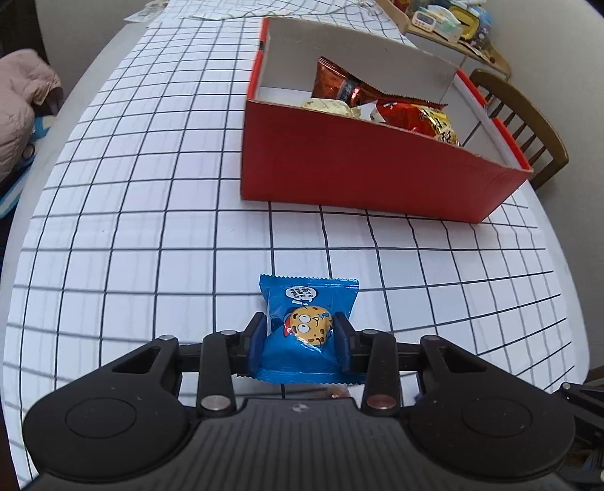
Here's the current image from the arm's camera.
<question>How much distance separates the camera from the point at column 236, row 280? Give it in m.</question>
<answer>The point at column 236, row 280 lies at roughly 0.219 m from the camera.</answer>
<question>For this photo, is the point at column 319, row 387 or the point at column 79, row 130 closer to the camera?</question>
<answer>The nearer to the camera, of the point at column 319, row 387 and the point at column 79, row 130, is the point at column 319, row 387.</answer>
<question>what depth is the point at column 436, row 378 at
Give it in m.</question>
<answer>The distance from the camera to the point at column 436, row 378 is 0.065 m.</answer>
